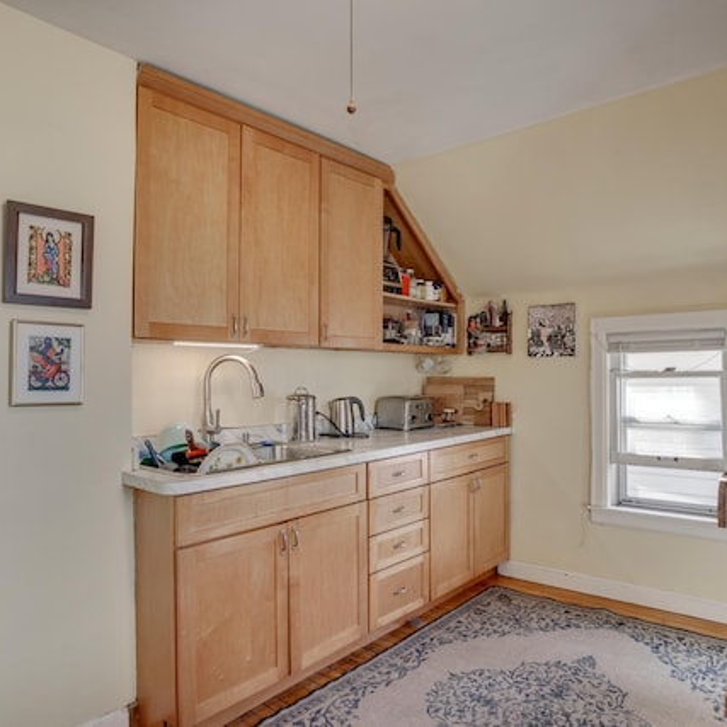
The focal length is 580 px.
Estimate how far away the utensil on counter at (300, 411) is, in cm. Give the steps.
Endpoints: (301, 387), (303, 441)
Actual span ≈ 29.0 cm
Span in pixels = √((303 − 301)² + (441 − 387)²) = 54 px
Distance = focal length × actual span / span in pixels = 580 × 29.0 / 54 = 311.5 cm
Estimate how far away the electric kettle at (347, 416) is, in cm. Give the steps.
Endpoints: (346, 395), (347, 437)
Actual span ≈ 23.4 cm
Span in pixels = √((347 − 346)² + (437 − 395)²) = 42 px
Distance = focal length × actual span / span in pixels = 580 × 23.4 / 42 = 323.1 cm
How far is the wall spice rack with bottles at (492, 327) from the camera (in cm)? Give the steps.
Endpoints: (492, 299), (491, 353)
Actual span ≈ 34.9 cm
Span in pixels = √((492 − 491)² + (353 − 299)²) = 54 px
Distance = focal length × actual span / span in pixels = 580 × 34.9 / 54 = 374.9 cm
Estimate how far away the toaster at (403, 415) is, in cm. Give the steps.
Endpoints: (374, 413), (432, 413)
Actual span ≈ 36.1 cm
Span in pixels = 432 − 374 = 58 px
Distance = focal length × actual span / span in pixels = 580 × 36.1 / 58 = 361.0 cm
